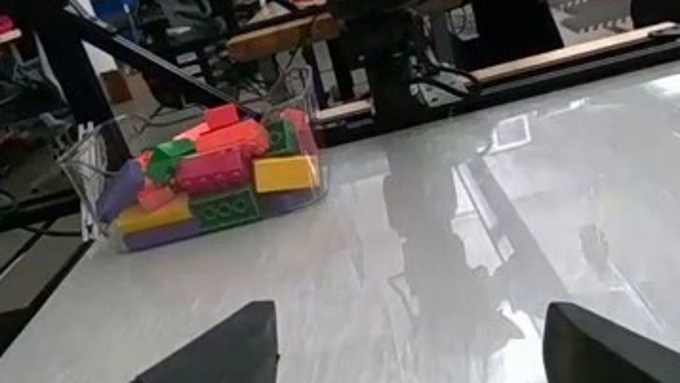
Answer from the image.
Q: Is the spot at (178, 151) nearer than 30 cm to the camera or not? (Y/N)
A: N
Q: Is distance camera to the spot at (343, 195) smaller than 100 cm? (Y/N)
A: Y
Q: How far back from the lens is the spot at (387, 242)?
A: The spot at (387, 242) has a depth from the camera of 49.2 cm.
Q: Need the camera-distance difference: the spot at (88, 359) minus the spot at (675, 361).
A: The depth of the spot at (88, 359) exceeds that of the spot at (675, 361) by 37.3 cm.
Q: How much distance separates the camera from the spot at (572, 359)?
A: The photo places the spot at (572, 359) at a depth of 9.2 cm.
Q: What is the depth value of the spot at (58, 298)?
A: From where the picture was taken, the spot at (58, 298) is about 56.4 cm away.
